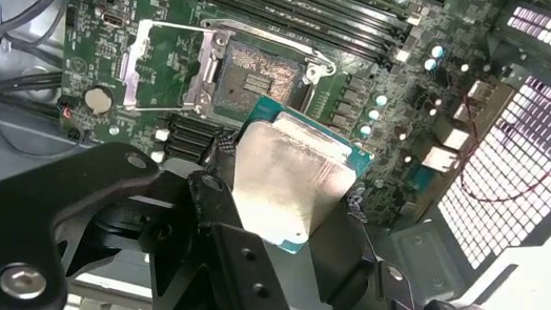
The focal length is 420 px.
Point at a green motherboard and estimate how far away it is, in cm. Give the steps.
Location: (373, 48)
Opposite edges: (62, 93), (464, 93)
Apparent span = 464 - 62 = 402 px
Actual span ~ 30.5 cm
Depth = focal length * actual span / apparent span = 420 * 30.5 / 402 = 31.9 cm
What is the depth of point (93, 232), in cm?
10.0
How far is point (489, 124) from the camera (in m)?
0.293
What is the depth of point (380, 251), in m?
0.340
